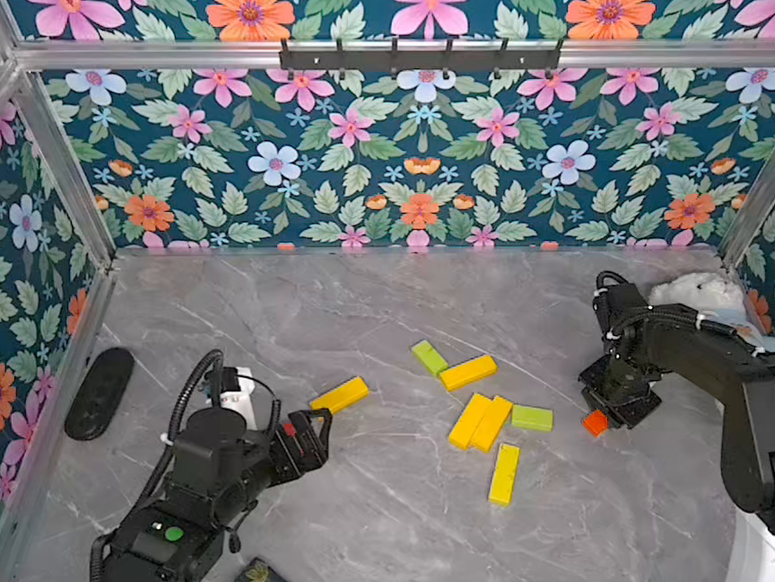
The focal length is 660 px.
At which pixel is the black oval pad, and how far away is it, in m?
(106, 374), 1.014 m
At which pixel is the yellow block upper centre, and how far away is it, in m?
(480, 368), 1.054 m
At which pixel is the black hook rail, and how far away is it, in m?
(340, 58), 0.935 m
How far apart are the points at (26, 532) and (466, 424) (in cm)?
64.3
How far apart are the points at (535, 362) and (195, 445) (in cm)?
63.5
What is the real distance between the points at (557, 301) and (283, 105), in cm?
56.9
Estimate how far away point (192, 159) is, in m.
1.108
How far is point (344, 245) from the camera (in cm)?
125.4
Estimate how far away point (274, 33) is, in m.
0.940
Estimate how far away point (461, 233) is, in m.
1.236
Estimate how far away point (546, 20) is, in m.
0.931
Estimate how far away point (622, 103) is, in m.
1.037
